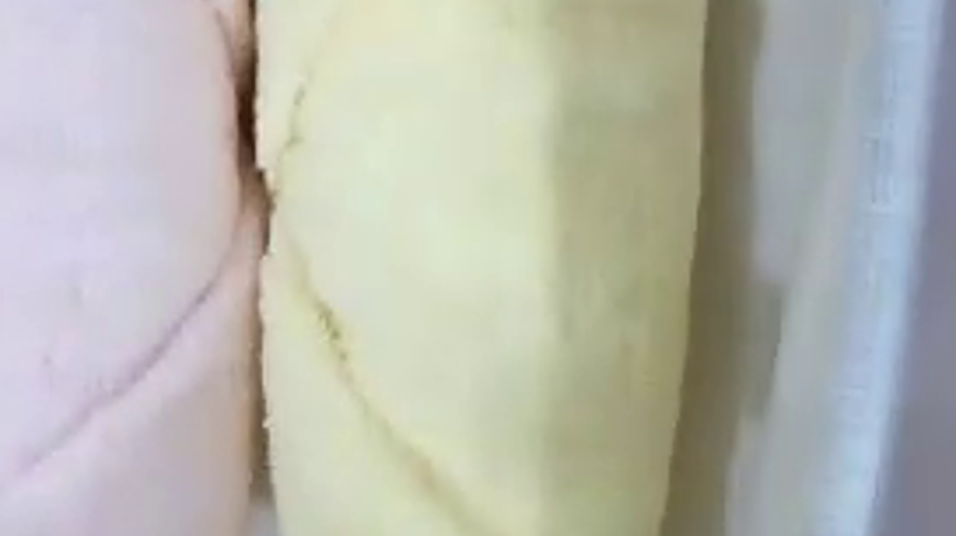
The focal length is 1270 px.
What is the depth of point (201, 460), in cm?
24.3
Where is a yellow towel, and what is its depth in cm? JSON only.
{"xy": [474, 113], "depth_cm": 19.4}
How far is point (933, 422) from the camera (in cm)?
27.5
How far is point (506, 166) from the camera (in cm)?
19.7
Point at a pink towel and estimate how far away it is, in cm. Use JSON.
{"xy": [57, 82], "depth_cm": 20.9}
